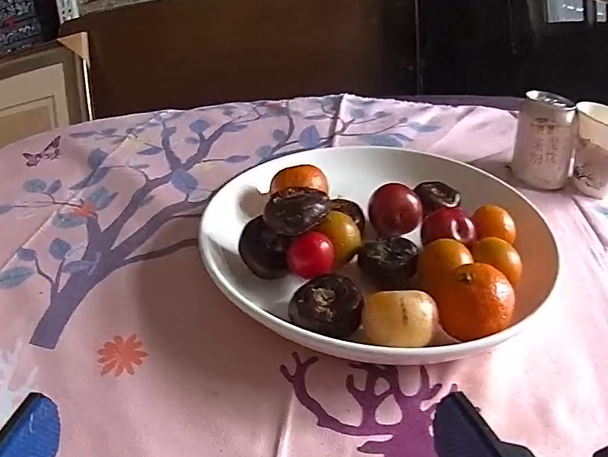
Does the dark wrinkled fruit at <295, 212> measure less than 8 centimetres from side to side? Answer: Yes.
Find the real distance, not the image one, between the paper cup at <606, 134> and the dark wrinkled fruit at <295, 212>. Answer: 33.1 centimetres.
